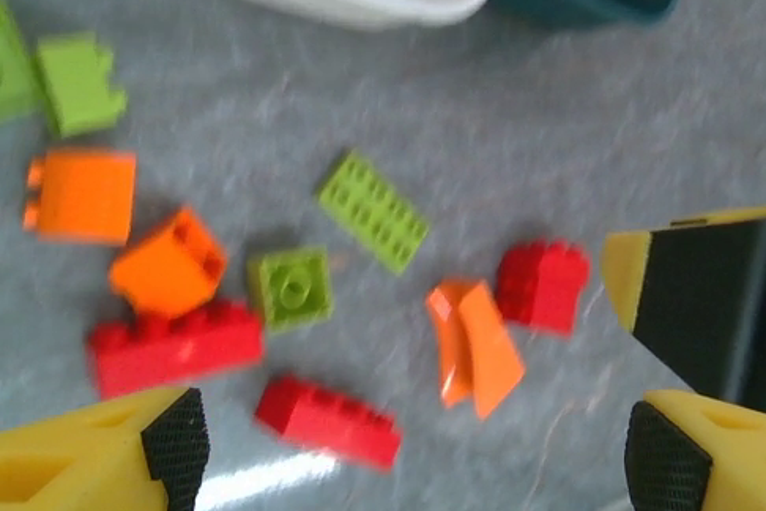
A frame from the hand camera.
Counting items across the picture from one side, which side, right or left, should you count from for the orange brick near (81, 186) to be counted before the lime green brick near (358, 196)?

left

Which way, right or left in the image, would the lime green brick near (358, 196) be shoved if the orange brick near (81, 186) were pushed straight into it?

right

